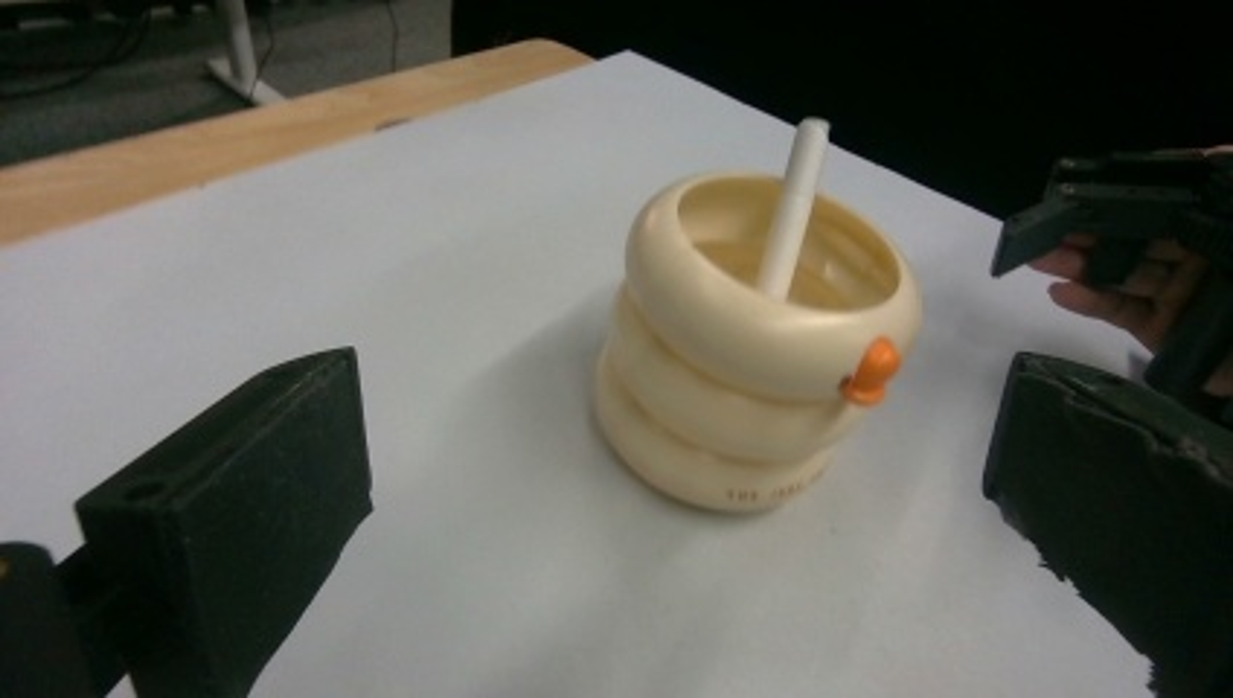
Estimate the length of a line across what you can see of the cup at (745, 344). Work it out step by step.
Real size ≈ 8.7 cm
Endpoints: (623, 284), (871, 407)
Size in pixels = √((871 − 623)² + (407 − 284)²) = 277 px
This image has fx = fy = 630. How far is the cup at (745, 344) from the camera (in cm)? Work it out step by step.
Depth = focal length × real size / size in pixels = 630 × 8.7 / 277 = 19.8 cm
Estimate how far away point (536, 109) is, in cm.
46.9
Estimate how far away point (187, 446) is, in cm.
6.4
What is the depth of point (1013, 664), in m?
0.228
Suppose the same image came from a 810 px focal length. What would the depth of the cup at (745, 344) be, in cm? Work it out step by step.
Depth = focal length × real size / size in pixels = 810 × 8.7 / 277 = 25.4 cm
